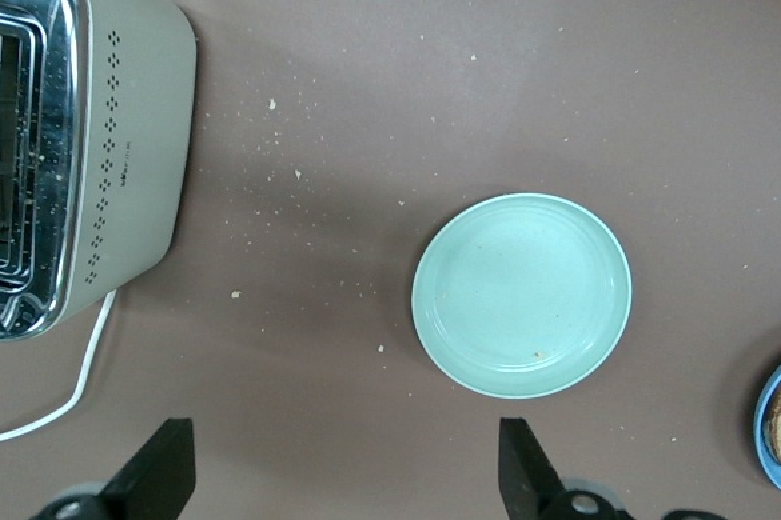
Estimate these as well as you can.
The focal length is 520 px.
If you swept your gaze across the photo from one side edge to the other, which edge, left or right, should you start from to reach the toaster as late as possible?
A. left
B. right
Answer: B
Panning which way, left or right, would be a mistake if you want the toaster centred in the shot?
A. left
B. right
Answer: B
